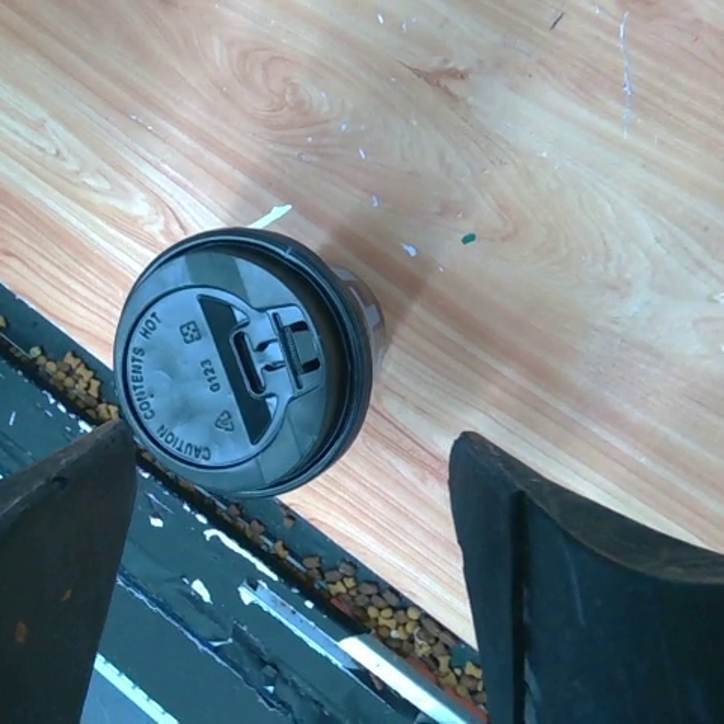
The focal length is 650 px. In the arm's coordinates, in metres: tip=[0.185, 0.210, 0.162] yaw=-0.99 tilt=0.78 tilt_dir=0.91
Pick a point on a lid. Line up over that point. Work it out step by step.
Lid: pixel (231, 343)
Going straight down, the gripper lands at: (349, 393)
Error right in the image ≈ -0.038 m
Error up in the image ≈ 0.014 m
Image right, in the arm's axes = (cos(yaw), sin(yaw)) = (cos(-0.99), sin(-0.99)) = (0.549, -0.836)
Image up, in the arm's axes = (-sin(yaw), cos(yaw)) = (0.836, 0.549)
Move = error right * image right + error up * image up = -0.038 * (0.549, -0.836) + 0.014 * (0.836, 0.549) = (-0.009, 0.039) m
Target = tip + move = (0.185, 0.210) + (-0.009, 0.039) = (0.176, 0.249) m
Length of the move = sqrt((-0.009)^2 + 0.039^2) = 0.040 m
Lined up to begin with (within 0.02 m)? 0.040 >= 0.02, so no
